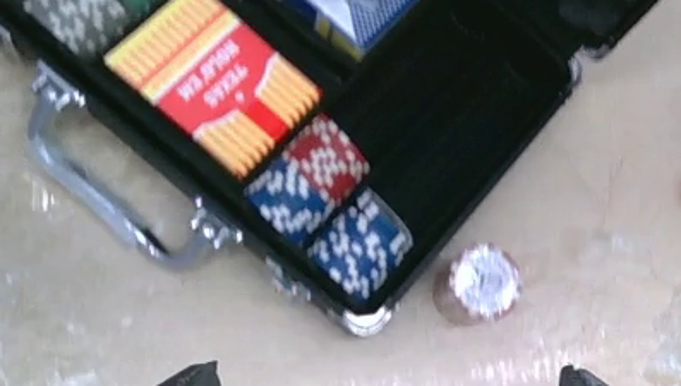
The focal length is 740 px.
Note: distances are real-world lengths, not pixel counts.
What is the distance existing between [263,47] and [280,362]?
0.168 meters

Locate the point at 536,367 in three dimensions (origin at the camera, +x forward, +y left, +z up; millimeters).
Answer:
(408, -113, -101)

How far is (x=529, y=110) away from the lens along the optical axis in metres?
0.436

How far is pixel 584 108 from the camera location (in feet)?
1.512

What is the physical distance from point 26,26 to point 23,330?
0.150 metres

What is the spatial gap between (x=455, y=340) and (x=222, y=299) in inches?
5.13

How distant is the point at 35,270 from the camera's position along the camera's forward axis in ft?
1.294

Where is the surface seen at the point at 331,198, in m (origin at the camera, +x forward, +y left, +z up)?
(0.381, 0.003, -0.003)

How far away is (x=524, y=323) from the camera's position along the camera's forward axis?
41.5 cm

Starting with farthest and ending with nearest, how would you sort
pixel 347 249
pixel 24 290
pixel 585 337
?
pixel 585 337 → pixel 24 290 → pixel 347 249

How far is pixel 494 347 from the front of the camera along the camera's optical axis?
1.341 feet

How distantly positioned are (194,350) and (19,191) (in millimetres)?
123

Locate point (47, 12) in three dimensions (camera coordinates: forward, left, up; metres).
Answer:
(0.385, 0.141, 0.086)

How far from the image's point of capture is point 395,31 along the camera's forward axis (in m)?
0.429

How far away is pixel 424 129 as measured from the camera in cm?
42.7

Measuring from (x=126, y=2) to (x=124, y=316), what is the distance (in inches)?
6.33

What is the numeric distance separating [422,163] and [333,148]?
0.064m

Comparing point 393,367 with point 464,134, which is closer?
point 393,367

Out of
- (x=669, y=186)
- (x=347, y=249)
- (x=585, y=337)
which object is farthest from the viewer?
(x=669, y=186)

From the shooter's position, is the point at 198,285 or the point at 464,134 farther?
the point at 464,134

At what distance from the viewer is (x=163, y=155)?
38.5 cm

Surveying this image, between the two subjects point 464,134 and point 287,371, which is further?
point 464,134

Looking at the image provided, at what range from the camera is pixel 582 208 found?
1.444 ft
